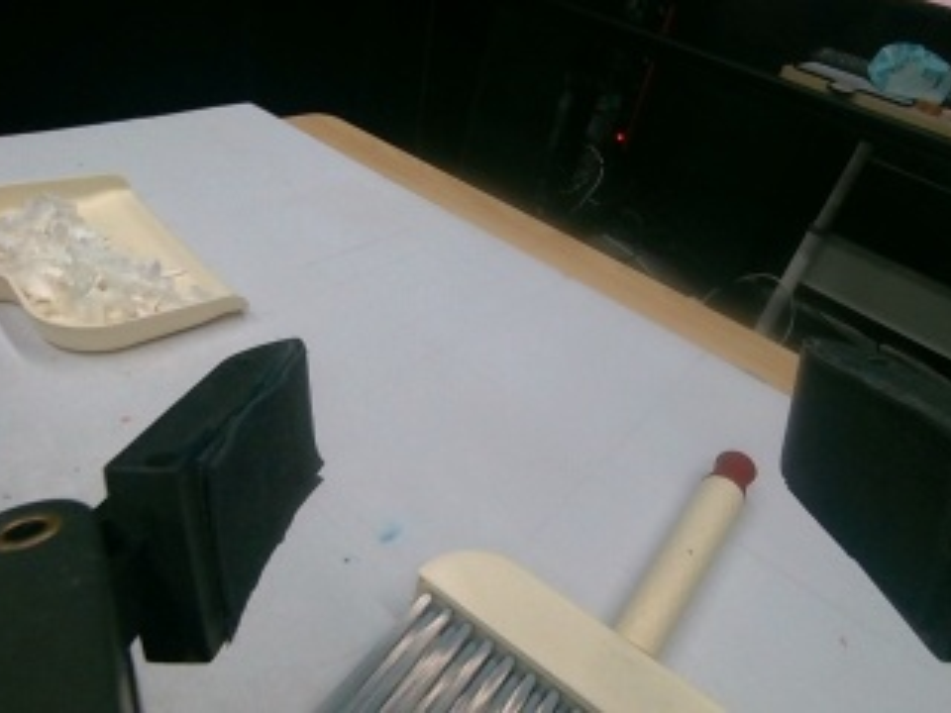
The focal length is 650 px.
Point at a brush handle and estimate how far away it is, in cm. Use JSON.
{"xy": [693, 542], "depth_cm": 28.6}
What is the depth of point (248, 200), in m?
0.493
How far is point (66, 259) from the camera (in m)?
0.351
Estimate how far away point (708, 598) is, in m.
0.292
